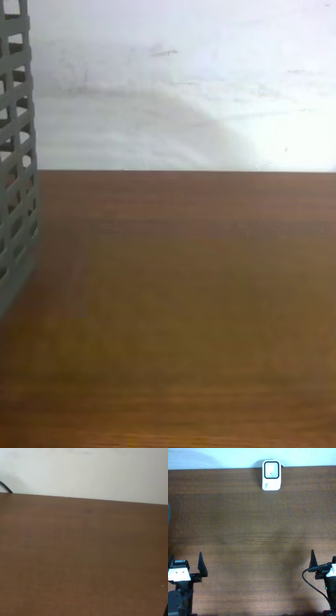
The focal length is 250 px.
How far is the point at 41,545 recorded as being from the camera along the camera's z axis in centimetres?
42.7

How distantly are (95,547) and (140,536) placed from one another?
4.22 inches

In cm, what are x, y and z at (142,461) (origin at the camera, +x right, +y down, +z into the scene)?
(14.0, -17.4, 62.4)

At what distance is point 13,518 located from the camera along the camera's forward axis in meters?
0.496

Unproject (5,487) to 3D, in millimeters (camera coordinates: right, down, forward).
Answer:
(-202, -116, 608)

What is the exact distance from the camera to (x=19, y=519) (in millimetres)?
497

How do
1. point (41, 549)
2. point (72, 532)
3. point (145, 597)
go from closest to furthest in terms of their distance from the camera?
1. point (145, 597)
2. point (41, 549)
3. point (72, 532)

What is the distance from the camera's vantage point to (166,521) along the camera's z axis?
58.6cm

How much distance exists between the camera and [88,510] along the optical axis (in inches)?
22.83

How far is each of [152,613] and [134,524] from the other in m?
0.243

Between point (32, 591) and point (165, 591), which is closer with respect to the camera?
point (32, 591)

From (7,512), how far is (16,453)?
15.8 cm

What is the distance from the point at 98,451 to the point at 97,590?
0.366 meters

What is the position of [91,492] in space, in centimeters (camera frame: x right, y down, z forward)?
(1.6, -10.4, 65.1)

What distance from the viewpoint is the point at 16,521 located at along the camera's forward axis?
0.489 m

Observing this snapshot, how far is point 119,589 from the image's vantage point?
1.203 ft

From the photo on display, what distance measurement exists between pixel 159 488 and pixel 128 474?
0.093 meters

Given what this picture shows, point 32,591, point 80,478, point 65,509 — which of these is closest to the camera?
point 32,591

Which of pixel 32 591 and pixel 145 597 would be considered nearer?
pixel 32 591

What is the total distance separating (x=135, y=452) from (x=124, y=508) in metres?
0.136

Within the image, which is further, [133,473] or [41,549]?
[133,473]

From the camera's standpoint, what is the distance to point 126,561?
42.7 centimetres

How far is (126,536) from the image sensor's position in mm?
501
